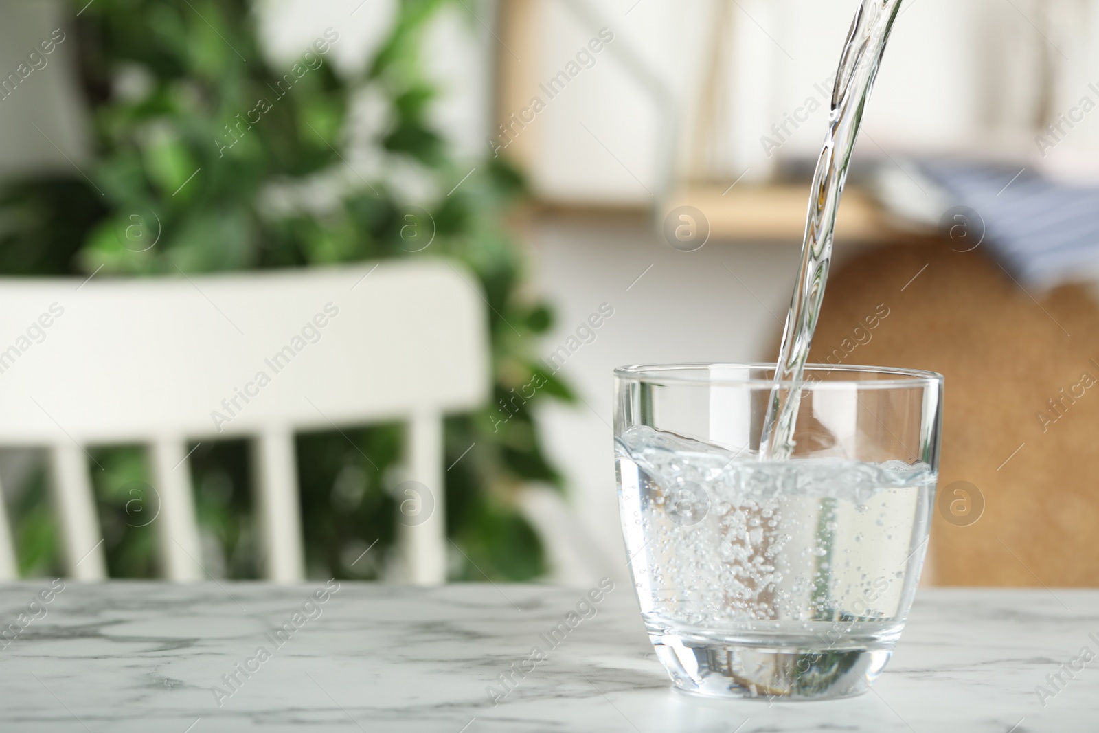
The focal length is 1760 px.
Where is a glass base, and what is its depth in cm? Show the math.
Pixel: (769, 670)
Endpoints: (659, 659), (879, 672)
Size in the image = √((879 - 659)² + (672 - 659)²) = 220 px
Actual size ≈ 5.7 cm
Depth = focal length · actual size / size in the image = 1760 · 5.7 / 220 = 45.6 cm
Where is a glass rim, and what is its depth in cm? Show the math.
Pixel: (756, 381)
Endpoints: (615, 371), (941, 378)
Size in the image = √((941 - 615)² + (378 - 371)²) = 326 px
Actual size ≈ 8.7 cm
Depth = focal length · actual size / size in the image = 1760 · 8.7 / 326 = 47.0 cm
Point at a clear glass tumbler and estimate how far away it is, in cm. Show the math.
Pixel: (776, 522)
Endpoints: (773, 367), (776, 694)
Size in the image = √((776 - 773)² + (694 - 367)²) = 327 px
Actual size ≈ 8.4 cm
Depth = focal length · actual size / size in the image = 1760 · 8.4 / 327 = 45.2 cm
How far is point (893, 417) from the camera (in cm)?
45.6
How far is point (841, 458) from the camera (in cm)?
45.4
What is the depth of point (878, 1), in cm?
52.2
